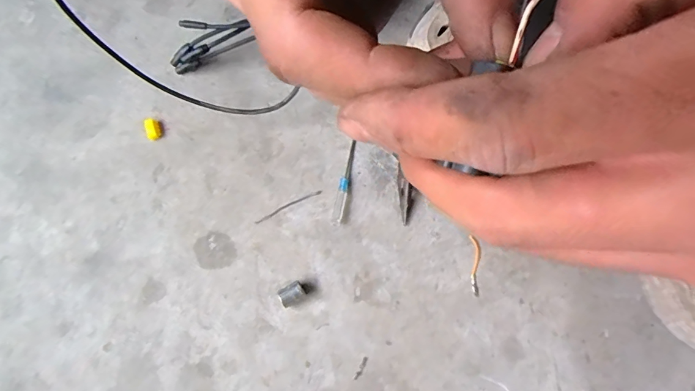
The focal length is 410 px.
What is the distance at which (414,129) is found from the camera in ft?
0.299

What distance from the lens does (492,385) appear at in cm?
39.9

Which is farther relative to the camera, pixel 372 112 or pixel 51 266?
pixel 51 266

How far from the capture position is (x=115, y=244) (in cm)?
43.0

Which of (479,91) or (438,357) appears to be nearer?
(479,91)

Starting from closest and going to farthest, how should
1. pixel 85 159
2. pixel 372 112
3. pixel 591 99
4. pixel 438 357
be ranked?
pixel 591 99
pixel 372 112
pixel 438 357
pixel 85 159

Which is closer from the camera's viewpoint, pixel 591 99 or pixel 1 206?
pixel 591 99

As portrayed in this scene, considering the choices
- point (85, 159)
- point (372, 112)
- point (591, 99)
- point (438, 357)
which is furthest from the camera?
point (85, 159)

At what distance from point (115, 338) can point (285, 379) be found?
173 millimetres

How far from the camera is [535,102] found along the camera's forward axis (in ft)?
0.244

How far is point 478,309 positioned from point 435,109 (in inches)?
14.75

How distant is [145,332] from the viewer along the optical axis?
1.342 feet

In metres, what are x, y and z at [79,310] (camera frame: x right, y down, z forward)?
(-0.269, 0.116, 0.412)

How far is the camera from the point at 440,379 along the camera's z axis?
0.401 meters

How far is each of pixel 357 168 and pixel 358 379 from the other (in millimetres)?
218

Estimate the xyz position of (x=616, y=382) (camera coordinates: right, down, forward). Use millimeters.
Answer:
(263, 183, 401)

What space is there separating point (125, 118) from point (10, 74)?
149 mm

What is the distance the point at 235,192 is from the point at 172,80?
0.513ft

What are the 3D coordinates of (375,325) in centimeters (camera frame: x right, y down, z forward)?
(2.8, 13.1, 41.3)

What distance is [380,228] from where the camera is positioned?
0.438 m

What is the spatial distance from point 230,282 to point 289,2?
0.366 meters

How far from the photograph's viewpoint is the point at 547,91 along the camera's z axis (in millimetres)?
74

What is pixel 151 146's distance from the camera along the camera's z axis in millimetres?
459
